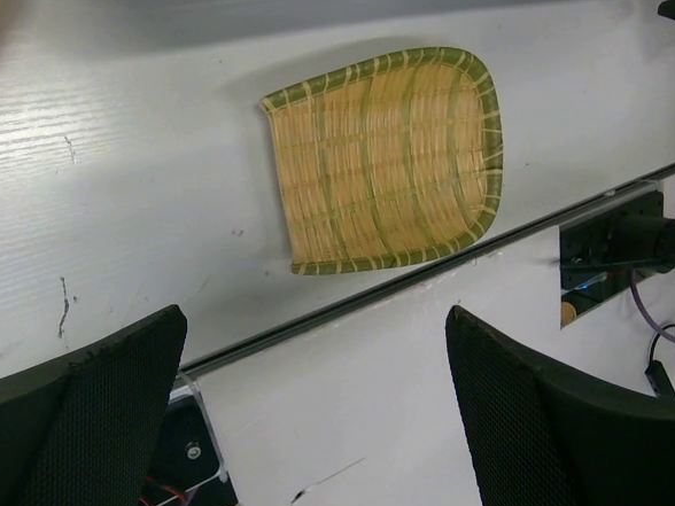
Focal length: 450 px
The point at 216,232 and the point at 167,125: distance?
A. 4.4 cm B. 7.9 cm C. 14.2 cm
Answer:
B. 7.9 cm
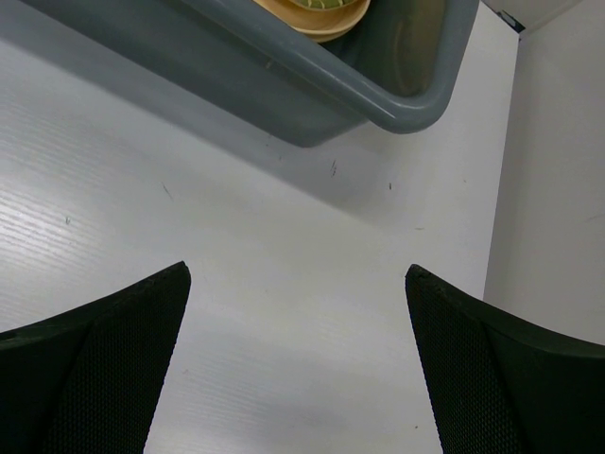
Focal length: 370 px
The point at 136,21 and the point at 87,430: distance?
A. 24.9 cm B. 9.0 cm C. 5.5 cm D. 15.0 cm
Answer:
A. 24.9 cm
